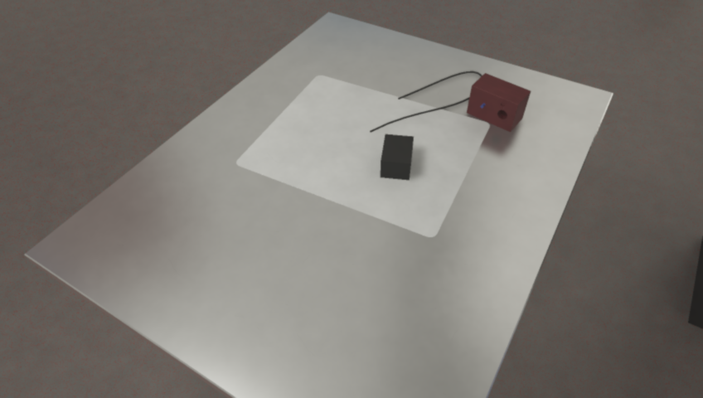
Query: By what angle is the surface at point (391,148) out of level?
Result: 0 degrees
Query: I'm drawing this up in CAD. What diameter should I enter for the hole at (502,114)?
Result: 2.2cm
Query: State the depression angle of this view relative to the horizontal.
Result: 49 degrees
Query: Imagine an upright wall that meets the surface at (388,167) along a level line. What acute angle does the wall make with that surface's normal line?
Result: 90 degrees
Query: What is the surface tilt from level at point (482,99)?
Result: 90 degrees
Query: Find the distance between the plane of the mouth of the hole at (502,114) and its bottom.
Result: 1.3cm
